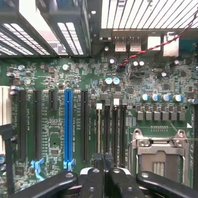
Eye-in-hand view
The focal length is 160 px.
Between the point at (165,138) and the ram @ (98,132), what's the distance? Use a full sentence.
The 3D distance between the point at (165,138) and the ram @ (98,132) comes to 8.5 centimetres.
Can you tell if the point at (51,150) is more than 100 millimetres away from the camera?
yes
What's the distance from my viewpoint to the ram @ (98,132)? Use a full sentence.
The camera sees the ram @ (98,132) at a depth of 20.4 centimetres.
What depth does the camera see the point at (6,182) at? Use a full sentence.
Looking through the camera, the point at (6,182) is about 21.1 centimetres away.
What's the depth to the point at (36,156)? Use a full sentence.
In camera coordinates, the point at (36,156) has a depth of 20.2 centimetres.
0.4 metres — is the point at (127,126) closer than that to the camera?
yes
